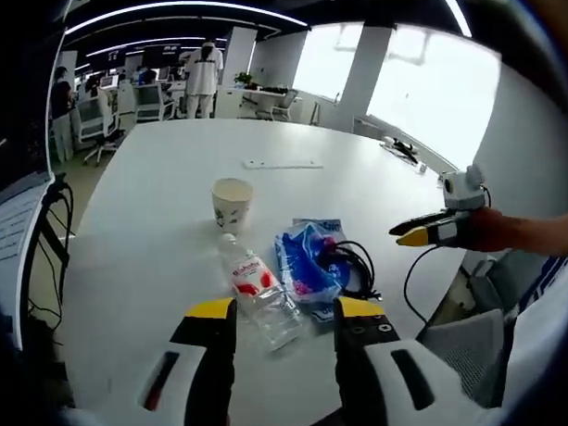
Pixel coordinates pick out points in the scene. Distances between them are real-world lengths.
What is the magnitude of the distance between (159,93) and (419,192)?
2786 millimetres

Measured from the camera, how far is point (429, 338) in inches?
8.65

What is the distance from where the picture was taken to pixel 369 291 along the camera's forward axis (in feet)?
0.916

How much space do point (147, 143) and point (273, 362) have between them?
76.7 centimetres

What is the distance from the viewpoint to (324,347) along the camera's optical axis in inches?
8.48

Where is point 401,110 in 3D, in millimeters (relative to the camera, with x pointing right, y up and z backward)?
(1655, 1448, -2110)

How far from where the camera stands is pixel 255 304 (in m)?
0.212

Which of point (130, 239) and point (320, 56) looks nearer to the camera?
point (130, 239)

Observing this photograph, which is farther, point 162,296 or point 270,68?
point 270,68

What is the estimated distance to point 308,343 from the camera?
21.8 cm

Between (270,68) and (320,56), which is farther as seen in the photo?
(270,68)

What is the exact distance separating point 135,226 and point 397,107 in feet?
10.069

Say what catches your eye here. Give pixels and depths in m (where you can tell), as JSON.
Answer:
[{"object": "paper cup", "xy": [231, 200]}, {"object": "blue packet", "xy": [303, 262], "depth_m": 0.295}, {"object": "water bottle", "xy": [258, 290]}, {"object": "white table", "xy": [149, 206], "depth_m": 0.337}]

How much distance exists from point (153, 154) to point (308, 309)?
0.618 m

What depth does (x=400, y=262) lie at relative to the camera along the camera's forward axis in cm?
37.9

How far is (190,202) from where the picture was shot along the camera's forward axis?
1.245 ft

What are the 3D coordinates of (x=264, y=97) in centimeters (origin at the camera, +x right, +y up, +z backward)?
(-41.5, 243.9, -360.6)

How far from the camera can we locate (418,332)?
243mm
